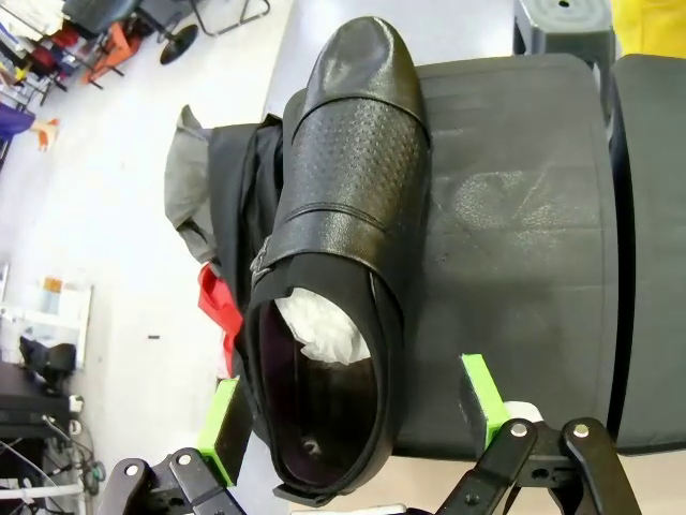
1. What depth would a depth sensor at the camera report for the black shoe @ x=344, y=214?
Maybe 0.6 feet.
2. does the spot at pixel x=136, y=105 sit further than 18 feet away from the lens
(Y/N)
N.
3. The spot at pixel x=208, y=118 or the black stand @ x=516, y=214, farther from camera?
The spot at pixel x=208, y=118, by depth.
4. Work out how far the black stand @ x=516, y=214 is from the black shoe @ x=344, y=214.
0.3 feet
